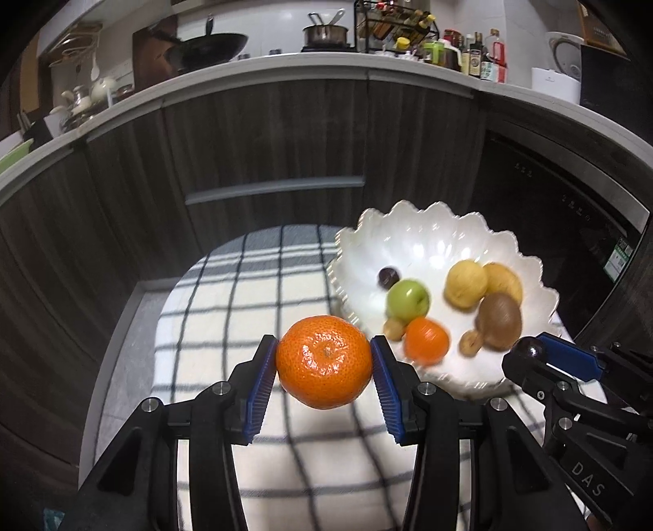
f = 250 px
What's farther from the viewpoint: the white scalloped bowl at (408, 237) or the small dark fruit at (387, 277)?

the white scalloped bowl

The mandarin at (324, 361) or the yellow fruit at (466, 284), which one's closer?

That would be the mandarin.

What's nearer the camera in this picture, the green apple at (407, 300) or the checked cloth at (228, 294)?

Going with the green apple.

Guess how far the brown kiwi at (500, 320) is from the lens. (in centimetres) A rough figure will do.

Around 22 cm.

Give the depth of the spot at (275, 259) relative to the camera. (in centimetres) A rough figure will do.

That's 37 cm.

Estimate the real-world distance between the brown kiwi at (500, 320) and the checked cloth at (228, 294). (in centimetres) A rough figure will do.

About 33 cm apart.

